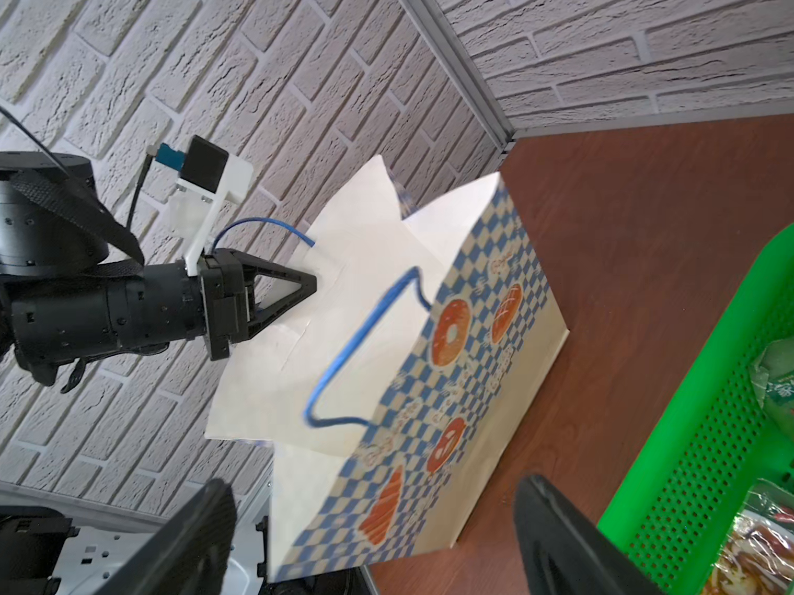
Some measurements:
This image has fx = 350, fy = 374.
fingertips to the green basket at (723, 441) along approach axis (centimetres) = 13
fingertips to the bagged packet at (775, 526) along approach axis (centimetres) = 9
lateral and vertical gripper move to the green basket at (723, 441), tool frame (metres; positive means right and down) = (+0.25, +0.11)
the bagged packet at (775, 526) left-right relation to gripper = right
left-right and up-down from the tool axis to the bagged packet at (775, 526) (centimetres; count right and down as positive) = (+28, +15)
